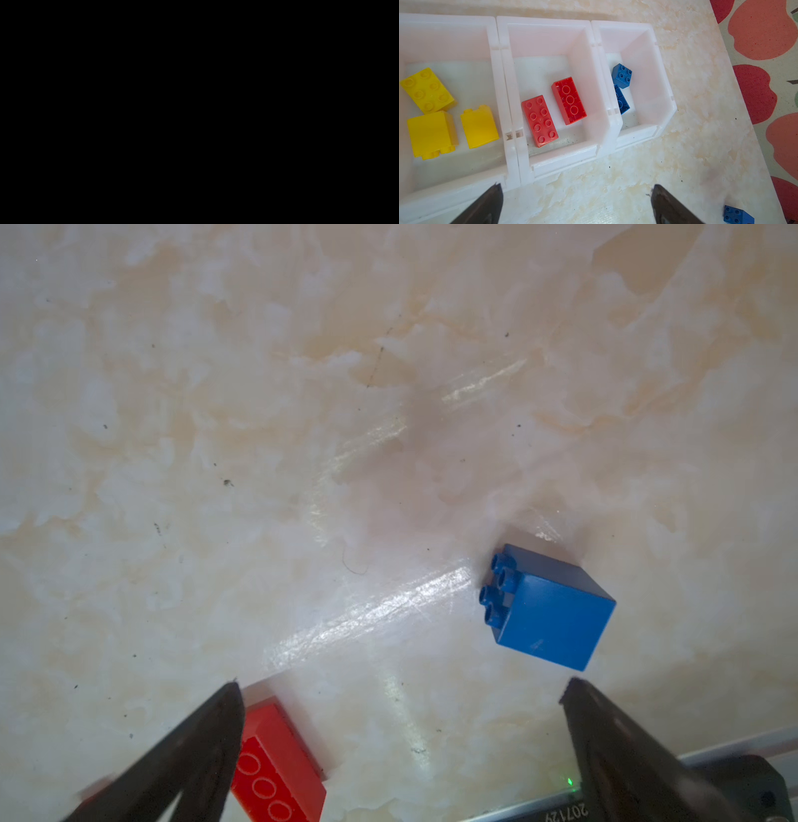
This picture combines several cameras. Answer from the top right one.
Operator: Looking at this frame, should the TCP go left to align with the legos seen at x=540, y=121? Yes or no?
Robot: Yes
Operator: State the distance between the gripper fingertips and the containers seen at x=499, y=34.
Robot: The fingertips are 16.6 cm from the containers seen at x=499, y=34.
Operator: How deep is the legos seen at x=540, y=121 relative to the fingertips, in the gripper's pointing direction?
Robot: The legos seen at x=540, y=121: 13.0 cm.
